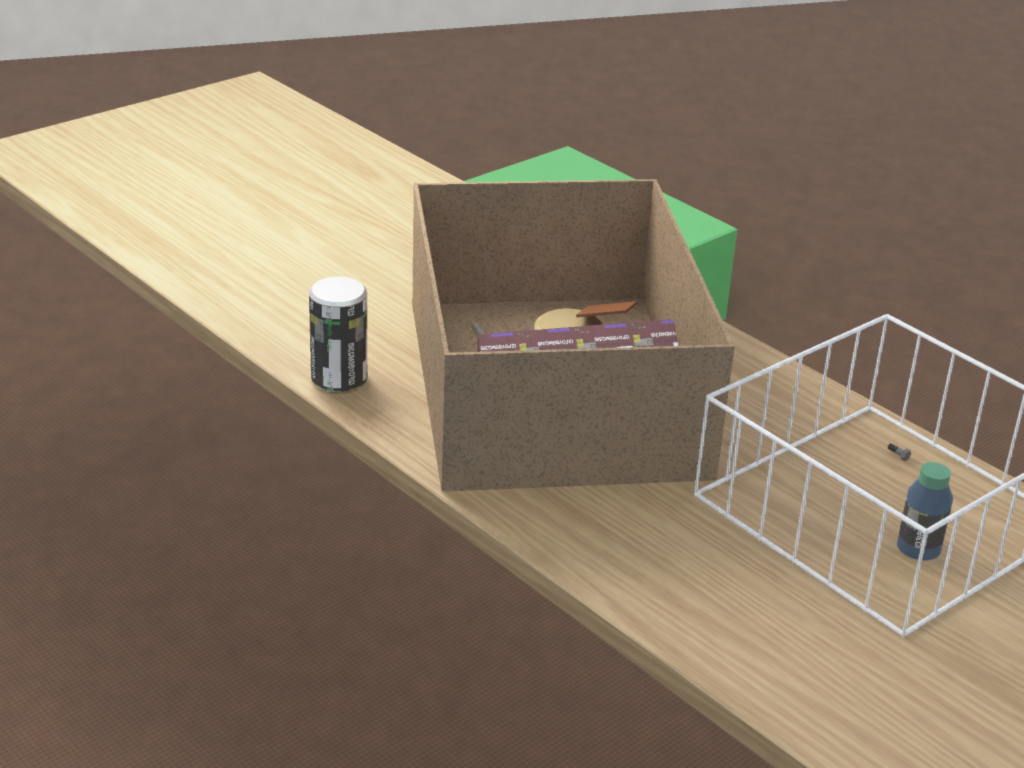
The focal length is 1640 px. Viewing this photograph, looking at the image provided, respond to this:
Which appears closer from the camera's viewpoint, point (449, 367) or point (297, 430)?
point (449, 367)

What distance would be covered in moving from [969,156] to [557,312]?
9.411ft

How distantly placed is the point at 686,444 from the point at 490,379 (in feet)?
0.762

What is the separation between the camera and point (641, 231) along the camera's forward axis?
81.05 inches

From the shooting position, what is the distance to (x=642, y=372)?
1.696 meters

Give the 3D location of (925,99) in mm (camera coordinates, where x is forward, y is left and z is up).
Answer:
(4885, -1230, 847)

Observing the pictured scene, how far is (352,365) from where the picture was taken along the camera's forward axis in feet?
6.161

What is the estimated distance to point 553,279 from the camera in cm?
207.9

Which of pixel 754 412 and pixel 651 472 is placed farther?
pixel 754 412

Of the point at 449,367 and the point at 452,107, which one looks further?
the point at 452,107

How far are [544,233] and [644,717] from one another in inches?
37.01

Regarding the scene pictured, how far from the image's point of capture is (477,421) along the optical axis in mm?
1702

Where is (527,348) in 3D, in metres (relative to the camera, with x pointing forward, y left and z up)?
(1.791, -0.017, 0.039)

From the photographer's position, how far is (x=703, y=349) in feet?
5.545

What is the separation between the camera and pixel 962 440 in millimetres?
3340

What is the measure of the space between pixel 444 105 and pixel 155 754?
2.594m

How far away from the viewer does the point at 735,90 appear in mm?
4880

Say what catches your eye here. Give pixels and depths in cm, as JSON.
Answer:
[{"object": "bottle", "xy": [926, 511], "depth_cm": 164.8}, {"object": "can", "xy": [338, 334], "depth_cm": 185.0}]
